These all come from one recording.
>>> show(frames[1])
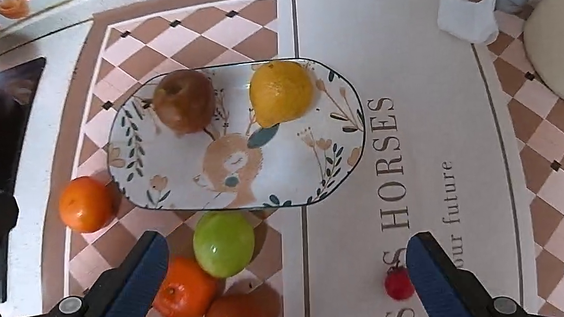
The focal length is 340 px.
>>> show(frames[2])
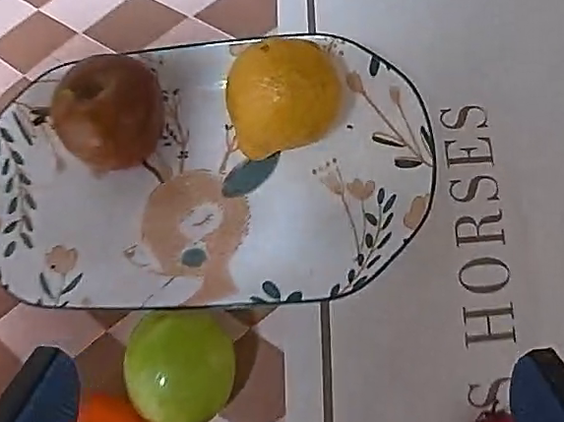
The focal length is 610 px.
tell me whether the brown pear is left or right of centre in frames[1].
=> Left.
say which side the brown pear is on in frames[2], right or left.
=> Left.
